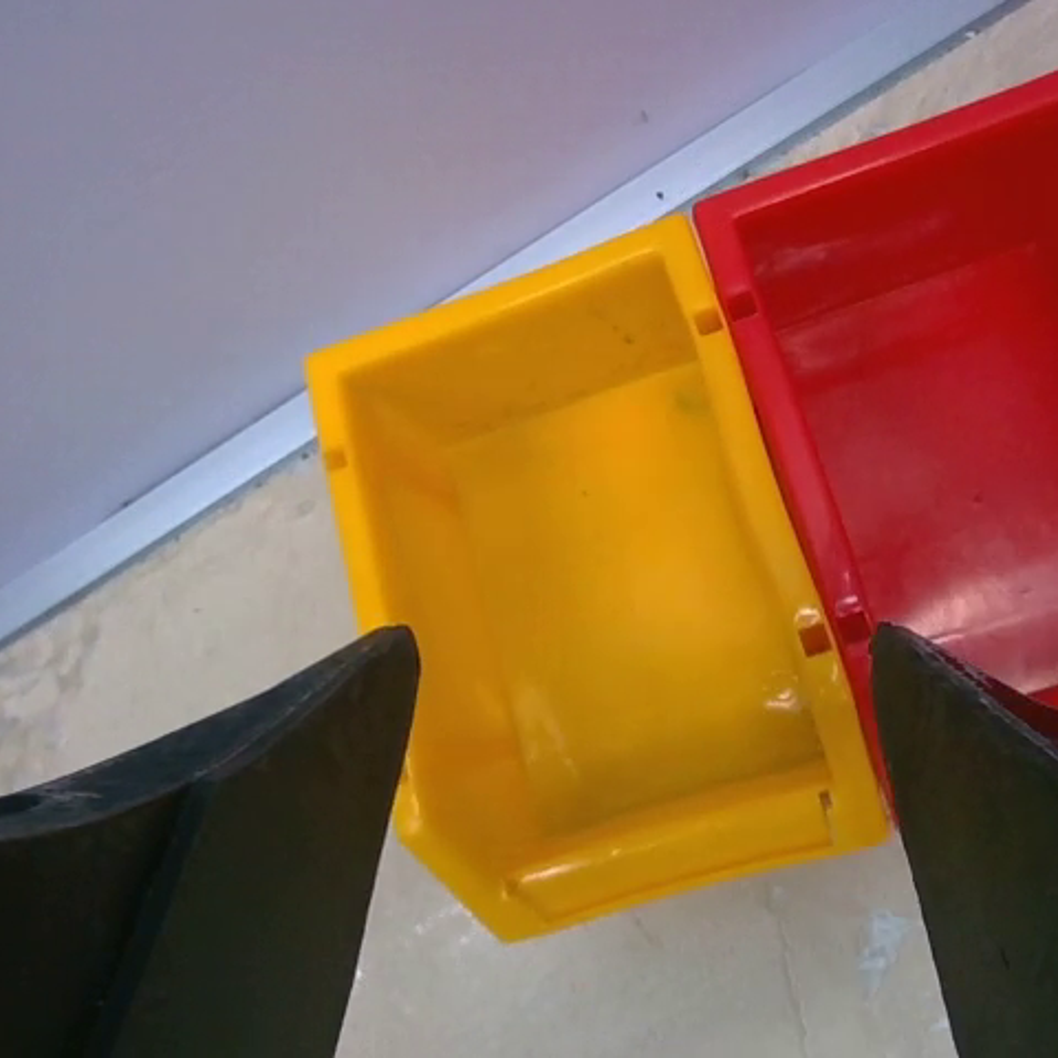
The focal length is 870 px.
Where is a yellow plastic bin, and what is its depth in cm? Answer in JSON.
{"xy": [554, 490], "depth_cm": 31.2}
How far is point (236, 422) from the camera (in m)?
0.342
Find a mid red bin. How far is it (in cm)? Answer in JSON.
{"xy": [1006, 340], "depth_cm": 29.2}
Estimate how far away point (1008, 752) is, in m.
0.090
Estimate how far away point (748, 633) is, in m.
0.290
